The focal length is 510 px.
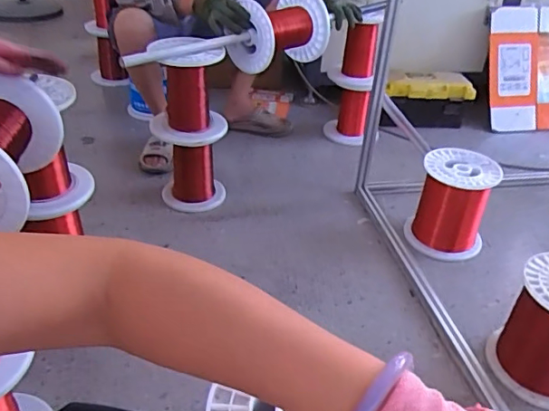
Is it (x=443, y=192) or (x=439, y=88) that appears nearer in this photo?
(x=443, y=192)

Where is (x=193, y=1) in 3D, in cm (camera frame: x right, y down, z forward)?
(-22.2, -56.0, 139.7)

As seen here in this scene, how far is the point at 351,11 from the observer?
61.14 inches

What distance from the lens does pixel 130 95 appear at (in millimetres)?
2044

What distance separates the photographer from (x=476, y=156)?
1340mm

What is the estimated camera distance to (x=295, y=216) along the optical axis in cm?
149.9

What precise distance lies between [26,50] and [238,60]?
65.6 cm

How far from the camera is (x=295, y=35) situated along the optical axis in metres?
1.463

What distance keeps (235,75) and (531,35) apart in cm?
118.2

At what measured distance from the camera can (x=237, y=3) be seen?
1353 mm

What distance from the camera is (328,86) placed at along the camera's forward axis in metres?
2.031

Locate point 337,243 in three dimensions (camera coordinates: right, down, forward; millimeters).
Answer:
(175, 107, 1418)

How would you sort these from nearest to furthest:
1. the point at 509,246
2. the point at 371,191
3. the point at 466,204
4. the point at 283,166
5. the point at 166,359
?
the point at 166,359
the point at 466,204
the point at 509,246
the point at 371,191
the point at 283,166

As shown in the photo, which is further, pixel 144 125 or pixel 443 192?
pixel 144 125

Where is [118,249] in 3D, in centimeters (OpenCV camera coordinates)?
(-9.7, 2.7, 31.5)

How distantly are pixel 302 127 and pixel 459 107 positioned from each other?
1.998ft

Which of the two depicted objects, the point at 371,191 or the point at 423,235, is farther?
the point at 371,191

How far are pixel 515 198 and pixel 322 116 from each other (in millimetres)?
784

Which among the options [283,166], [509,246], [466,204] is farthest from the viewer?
[283,166]

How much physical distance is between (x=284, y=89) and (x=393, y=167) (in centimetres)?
56.3

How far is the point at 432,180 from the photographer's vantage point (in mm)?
1290

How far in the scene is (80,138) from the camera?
176.6 centimetres

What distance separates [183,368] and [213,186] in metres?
1.232
